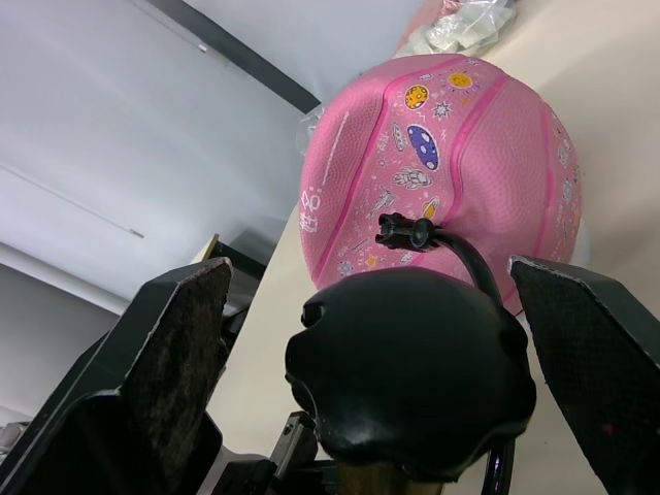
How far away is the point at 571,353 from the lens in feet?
0.24

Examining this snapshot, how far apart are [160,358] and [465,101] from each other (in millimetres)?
169

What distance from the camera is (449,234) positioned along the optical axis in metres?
0.19

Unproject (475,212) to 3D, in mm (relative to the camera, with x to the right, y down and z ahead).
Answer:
(69, -15, 192)

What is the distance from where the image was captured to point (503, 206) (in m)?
0.18

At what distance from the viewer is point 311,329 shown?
7.6 cm

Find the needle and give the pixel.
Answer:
(396, 228)

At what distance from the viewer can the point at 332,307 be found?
0.08 metres

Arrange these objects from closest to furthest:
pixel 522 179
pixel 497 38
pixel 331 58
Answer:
1. pixel 522 179
2. pixel 497 38
3. pixel 331 58

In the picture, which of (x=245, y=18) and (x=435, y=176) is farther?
(x=245, y=18)

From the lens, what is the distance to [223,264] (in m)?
0.10

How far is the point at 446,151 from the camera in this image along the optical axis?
186 millimetres

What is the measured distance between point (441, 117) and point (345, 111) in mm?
55

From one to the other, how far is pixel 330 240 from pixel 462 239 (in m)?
0.10

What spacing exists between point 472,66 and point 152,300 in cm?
18.6

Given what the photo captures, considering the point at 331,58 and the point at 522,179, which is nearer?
the point at 522,179

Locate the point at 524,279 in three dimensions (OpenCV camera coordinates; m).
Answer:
(0.045, 0.008, 0.094)

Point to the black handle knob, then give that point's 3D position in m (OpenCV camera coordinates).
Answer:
[409, 372], at (0.013, 0.021, 0.066)

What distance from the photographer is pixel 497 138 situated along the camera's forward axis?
6.94 inches
